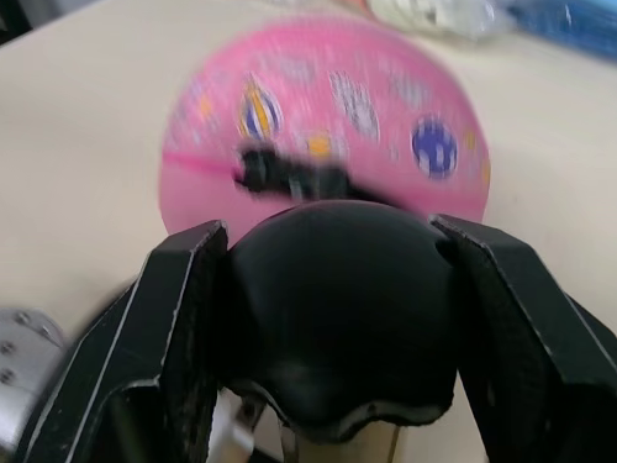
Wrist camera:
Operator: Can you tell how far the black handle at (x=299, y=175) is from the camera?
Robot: Roughly 7.2 in from the viewpoint.
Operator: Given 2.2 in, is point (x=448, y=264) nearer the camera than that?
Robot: No.
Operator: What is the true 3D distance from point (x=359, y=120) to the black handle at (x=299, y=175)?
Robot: Around 1.8 in, point to point.
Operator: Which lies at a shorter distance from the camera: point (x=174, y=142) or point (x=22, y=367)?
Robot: Point (x=22, y=367) is the nearer one.
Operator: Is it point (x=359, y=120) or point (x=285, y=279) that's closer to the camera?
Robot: Point (x=285, y=279) is in front.
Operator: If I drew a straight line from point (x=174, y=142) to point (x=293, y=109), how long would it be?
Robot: Close to 2.6 in.
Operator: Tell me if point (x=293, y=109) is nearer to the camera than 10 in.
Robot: Yes.
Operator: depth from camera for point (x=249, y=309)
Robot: Somewhere near 3.0 in.
